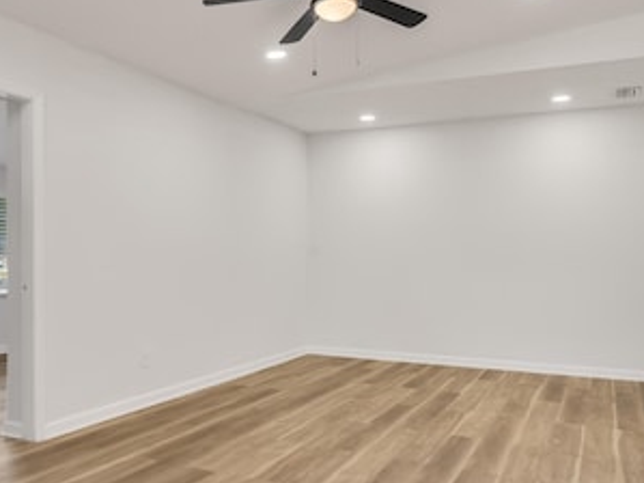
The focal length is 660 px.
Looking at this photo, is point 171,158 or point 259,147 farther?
point 259,147

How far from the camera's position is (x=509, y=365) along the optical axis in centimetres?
645

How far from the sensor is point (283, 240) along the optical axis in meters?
6.93

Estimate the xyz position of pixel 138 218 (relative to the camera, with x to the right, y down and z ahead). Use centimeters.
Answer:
(-137, -16, 483)

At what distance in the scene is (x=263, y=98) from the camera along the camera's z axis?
5.81m

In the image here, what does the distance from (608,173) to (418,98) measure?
1920 mm

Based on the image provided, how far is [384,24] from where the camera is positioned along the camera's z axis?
4323mm

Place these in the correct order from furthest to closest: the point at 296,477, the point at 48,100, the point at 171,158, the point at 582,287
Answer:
the point at 582,287
the point at 171,158
the point at 48,100
the point at 296,477

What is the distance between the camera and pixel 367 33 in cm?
447

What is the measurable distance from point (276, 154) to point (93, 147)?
8.57 feet

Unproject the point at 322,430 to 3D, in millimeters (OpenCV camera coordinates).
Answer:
(-8, 1248, 4311)

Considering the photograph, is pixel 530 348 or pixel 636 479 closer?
pixel 636 479

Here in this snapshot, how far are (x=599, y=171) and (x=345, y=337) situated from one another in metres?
3.01

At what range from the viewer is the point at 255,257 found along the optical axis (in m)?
6.41

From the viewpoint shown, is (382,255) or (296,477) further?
(382,255)

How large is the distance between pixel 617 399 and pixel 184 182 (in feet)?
12.7

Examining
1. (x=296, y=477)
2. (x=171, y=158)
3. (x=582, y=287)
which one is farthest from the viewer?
(x=582, y=287)

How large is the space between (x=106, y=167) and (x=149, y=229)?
2.02 feet

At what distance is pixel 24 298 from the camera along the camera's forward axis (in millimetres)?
3997

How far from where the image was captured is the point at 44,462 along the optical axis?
3587mm

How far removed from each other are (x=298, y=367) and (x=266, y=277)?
3.14 feet

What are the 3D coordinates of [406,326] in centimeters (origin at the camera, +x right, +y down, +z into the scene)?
(86, 90, 690)

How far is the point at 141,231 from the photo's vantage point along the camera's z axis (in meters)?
4.85
